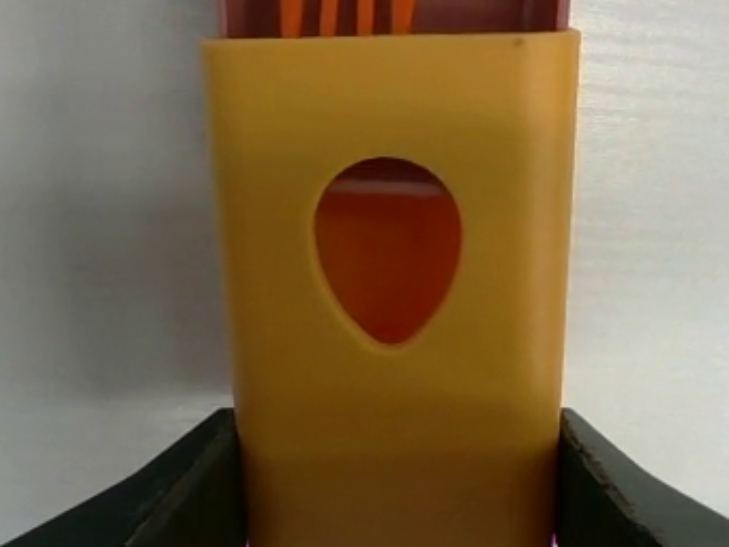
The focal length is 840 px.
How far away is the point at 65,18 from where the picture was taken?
13.9cm

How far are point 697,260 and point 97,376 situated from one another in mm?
120

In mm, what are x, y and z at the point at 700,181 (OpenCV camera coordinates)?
(65, -18, 161)

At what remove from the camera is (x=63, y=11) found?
13.9 cm

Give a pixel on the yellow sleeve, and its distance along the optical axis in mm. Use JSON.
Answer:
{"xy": [389, 108], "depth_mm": 106}

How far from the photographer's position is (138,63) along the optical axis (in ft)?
0.468

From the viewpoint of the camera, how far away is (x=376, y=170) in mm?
112

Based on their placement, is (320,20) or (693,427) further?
(693,427)

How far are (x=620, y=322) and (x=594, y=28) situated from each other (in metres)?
0.058

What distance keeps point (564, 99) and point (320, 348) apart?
47mm

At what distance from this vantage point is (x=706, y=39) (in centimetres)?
15.2

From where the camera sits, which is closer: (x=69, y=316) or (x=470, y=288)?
(x=470, y=288)

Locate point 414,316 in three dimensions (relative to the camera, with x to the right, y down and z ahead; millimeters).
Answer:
(7, 6, 117)

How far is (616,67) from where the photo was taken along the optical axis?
152 millimetres

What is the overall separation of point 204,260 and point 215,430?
1.41 inches

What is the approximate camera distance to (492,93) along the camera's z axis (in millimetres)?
104

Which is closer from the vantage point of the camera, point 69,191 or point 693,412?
point 69,191

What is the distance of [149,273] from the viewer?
0.154 m
